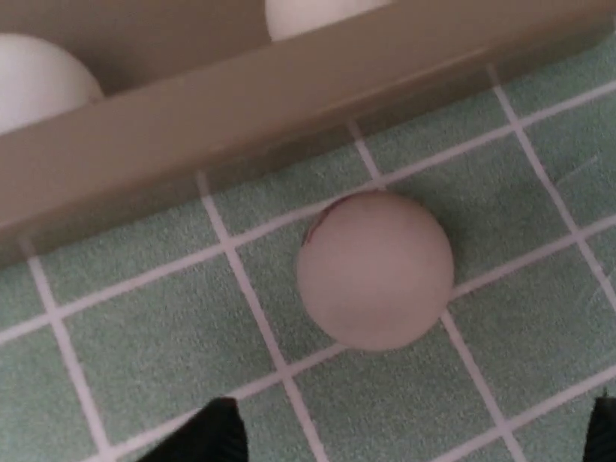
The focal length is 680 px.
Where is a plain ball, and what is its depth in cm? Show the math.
Pixel: (375, 257)
Edge pixels: (375, 191), (375, 350)
Size in the image = 350 - 191 = 159 px
Actual size ≈ 4.0 cm
Distance from the camera = focal length * actual size / size in the image = 680 * 4.0 / 159 = 17.1 cm
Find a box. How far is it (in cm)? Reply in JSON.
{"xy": [225, 96], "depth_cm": 10.2}
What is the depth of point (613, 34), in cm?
22.5
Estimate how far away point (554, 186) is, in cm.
20.7
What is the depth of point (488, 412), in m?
0.186
